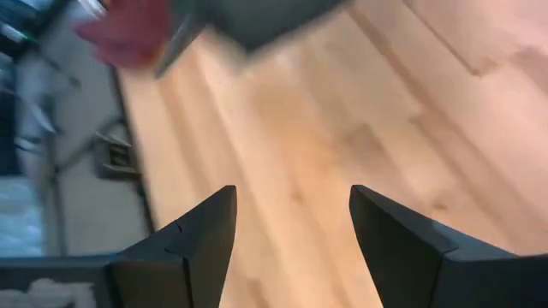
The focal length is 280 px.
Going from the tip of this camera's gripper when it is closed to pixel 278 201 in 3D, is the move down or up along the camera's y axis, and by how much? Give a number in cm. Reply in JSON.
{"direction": "down", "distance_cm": 2.9}

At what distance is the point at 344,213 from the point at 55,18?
72.6 cm

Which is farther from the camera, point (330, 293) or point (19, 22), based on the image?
point (19, 22)

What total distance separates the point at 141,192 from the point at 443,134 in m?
0.357

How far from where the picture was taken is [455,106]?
0.226 meters

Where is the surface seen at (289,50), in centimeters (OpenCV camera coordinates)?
(1.9, -11.7, 31.1)

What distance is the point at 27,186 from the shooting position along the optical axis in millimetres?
2026

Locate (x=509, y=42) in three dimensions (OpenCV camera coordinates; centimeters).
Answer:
(18.7, -8.9, 21.7)

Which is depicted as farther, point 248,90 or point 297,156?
point 248,90

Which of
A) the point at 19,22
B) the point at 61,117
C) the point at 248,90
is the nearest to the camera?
the point at 248,90

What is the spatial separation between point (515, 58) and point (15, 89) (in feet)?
9.424

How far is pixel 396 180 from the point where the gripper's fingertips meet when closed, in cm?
15.8

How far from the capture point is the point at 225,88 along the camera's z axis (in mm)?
343

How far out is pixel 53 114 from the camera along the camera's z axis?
2.147 metres

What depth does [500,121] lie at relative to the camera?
0.690 ft

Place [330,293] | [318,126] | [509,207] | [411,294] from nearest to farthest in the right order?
[411,294] < [509,207] < [330,293] < [318,126]

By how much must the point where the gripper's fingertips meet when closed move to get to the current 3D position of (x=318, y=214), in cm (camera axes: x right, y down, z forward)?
(3.2, 3.7, 15.2)

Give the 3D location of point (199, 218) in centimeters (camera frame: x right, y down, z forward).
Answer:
(-1.9, 1.7, 7.4)

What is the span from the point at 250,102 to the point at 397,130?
0.162 m

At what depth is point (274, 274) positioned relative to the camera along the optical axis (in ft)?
0.884

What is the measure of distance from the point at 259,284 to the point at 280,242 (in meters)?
0.047

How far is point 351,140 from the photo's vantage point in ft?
0.853

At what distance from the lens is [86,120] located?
75.19 inches

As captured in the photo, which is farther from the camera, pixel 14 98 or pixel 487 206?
pixel 14 98

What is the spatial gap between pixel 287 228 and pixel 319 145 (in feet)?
0.284

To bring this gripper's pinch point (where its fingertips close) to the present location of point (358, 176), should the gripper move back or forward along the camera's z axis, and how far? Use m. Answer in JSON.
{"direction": "forward", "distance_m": 0.142}

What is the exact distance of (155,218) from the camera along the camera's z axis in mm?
355
